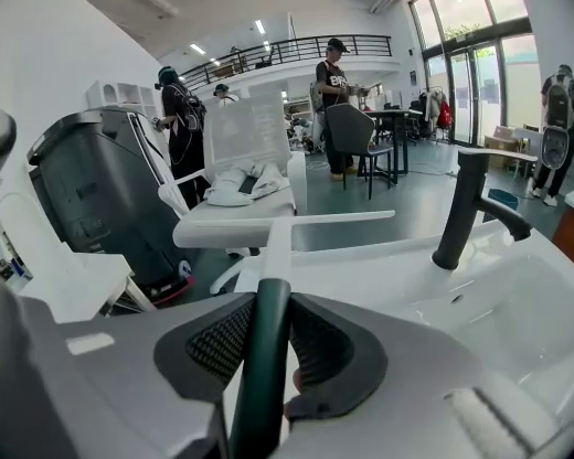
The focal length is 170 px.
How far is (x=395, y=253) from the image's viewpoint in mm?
259

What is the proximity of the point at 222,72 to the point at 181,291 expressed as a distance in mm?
6472

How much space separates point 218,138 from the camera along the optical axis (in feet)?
2.413

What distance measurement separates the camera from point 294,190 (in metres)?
0.525

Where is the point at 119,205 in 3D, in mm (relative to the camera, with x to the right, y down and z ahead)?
(-719, -85, 518)

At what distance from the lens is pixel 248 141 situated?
28.14 inches

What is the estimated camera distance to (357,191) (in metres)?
1.594

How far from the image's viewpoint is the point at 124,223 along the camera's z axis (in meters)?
0.549

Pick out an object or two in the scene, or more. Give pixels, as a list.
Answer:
- squeegee (262, 373)

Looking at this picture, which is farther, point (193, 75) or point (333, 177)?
point (193, 75)

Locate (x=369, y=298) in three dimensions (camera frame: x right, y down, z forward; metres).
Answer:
(0.118, 0.100, 0.223)

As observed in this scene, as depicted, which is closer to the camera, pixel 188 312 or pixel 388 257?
pixel 188 312

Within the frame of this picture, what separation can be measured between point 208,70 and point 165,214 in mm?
6328

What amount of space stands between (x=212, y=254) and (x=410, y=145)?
4441 millimetres

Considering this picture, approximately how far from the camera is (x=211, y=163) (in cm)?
76.9

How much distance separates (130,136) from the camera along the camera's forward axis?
1.781ft

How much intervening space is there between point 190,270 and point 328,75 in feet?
7.060

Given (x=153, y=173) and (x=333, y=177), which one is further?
(x=333, y=177)
